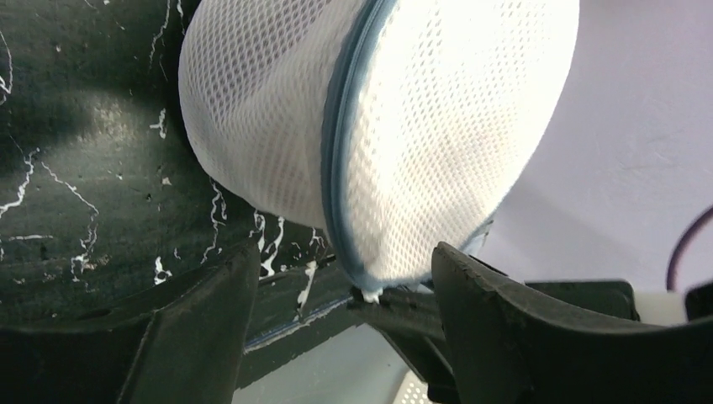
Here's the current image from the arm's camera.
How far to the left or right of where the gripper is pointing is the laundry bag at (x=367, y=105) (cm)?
Just about 0.8 cm to the right.
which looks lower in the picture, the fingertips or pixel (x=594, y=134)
In the picture, the fingertips appear lower than pixel (x=594, y=134).
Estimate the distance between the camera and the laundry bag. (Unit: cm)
Its depth is about 11.7 cm.
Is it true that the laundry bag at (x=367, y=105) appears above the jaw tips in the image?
Yes.
